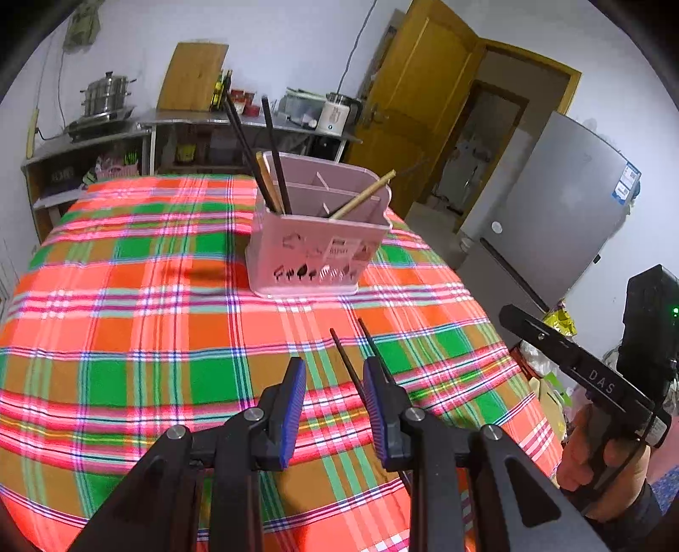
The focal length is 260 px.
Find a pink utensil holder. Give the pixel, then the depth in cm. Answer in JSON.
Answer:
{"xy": [318, 255], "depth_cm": 28.5}

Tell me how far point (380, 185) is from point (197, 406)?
0.858 feet

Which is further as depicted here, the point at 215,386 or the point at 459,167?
the point at 459,167

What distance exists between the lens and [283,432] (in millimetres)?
73

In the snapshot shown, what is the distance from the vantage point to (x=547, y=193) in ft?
2.495

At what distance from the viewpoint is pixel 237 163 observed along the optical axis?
1362 millimetres

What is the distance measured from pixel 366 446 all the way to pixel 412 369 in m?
0.114

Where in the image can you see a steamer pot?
[106, 94]

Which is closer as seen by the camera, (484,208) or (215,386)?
(215,386)

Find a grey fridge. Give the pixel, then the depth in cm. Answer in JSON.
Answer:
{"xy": [552, 221], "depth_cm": 77.1}

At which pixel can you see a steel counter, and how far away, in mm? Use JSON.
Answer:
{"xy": [191, 119], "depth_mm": 833}

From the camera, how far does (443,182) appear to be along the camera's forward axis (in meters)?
3.296

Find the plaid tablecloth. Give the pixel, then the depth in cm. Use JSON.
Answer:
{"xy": [149, 340], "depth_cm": 20.3}

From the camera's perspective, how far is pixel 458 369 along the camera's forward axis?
1.021 feet

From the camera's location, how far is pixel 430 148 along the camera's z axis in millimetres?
1704

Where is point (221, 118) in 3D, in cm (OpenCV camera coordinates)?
(-55.0, -85.3, 94.1)

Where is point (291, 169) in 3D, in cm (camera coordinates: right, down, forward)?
(-5.4, -15.3, 28.4)

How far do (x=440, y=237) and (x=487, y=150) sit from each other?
194.3 centimetres

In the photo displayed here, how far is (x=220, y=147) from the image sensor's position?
1.239 m

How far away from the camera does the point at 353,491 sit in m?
0.176

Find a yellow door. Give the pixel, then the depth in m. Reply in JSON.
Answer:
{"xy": [416, 119], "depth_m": 1.432}

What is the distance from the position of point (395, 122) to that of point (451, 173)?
2.369 meters

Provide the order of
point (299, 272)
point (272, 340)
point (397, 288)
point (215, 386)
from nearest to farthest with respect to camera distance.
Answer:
1. point (215, 386)
2. point (272, 340)
3. point (299, 272)
4. point (397, 288)
